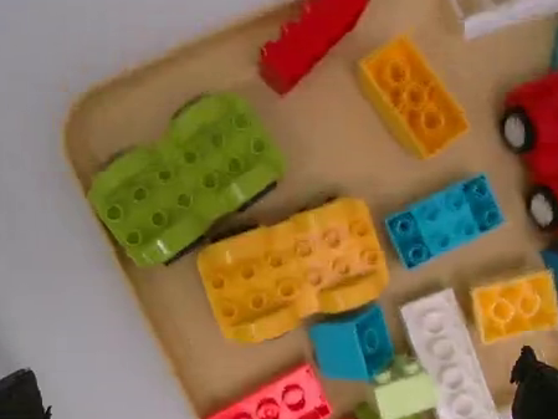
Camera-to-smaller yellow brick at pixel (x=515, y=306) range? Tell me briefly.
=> Close to 27.0 cm.
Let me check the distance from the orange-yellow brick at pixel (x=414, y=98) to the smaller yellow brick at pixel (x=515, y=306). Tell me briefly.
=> Roughly 12.9 cm in a straight line.
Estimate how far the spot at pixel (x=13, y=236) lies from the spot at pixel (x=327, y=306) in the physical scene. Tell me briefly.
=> About 17.8 cm, straight-line.
